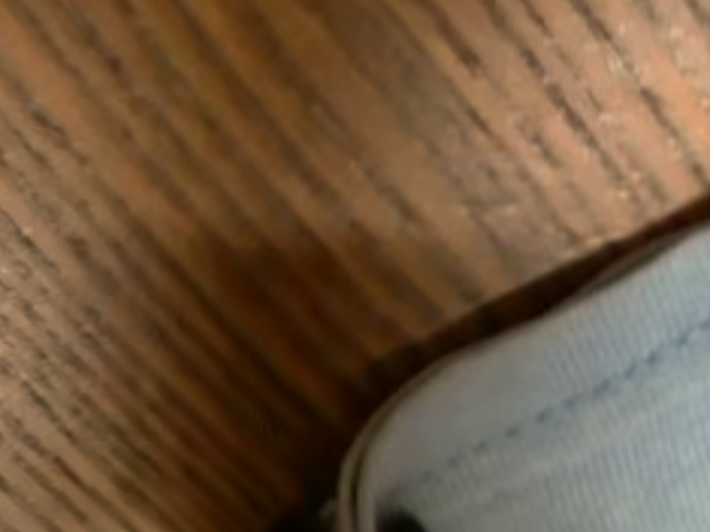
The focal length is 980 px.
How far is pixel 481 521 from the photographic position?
0.09 m

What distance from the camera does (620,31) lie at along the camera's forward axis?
8.4 centimetres

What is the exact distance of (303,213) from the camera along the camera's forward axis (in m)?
0.09

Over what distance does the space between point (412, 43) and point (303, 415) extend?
0.04 meters

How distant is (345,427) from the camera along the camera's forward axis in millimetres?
94

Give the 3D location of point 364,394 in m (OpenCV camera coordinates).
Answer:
(0.001, 0.012, 0.093)

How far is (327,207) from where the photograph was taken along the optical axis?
0.09 meters

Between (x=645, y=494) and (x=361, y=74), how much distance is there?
5.0cm

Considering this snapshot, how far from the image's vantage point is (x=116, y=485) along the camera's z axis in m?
0.10

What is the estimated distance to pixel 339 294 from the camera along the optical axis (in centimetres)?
9.0

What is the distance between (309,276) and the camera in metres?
0.09

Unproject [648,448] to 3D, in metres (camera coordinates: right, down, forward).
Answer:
(0.028, 0.018, 0.096)

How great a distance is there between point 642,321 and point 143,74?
0.165 feet

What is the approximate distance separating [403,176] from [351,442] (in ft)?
0.09

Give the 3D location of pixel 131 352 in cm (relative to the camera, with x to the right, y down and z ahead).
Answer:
(-2.0, 0.8, 9.1)

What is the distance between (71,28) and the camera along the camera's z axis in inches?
3.19
